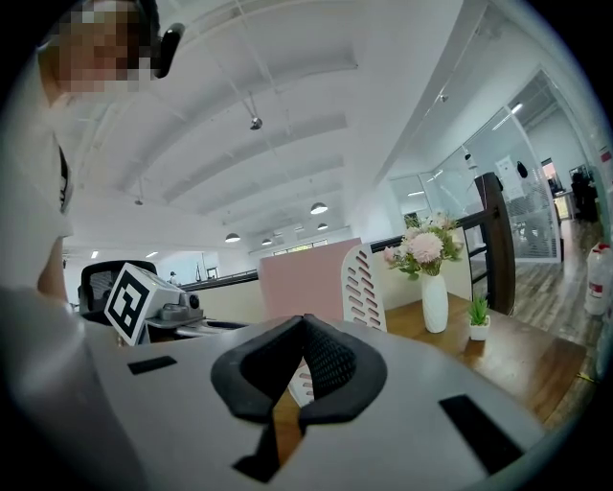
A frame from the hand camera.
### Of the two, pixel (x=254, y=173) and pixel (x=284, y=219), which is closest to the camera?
I'd say pixel (x=254, y=173).

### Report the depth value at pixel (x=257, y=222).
Estimated at 580 centimetres.

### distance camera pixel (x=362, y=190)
Maybe 338 centimetres.

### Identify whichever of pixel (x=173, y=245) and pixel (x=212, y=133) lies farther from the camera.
Pixel (x=173, y=245) lies farther out.

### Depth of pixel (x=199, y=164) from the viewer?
The depth is 265 centimetres.

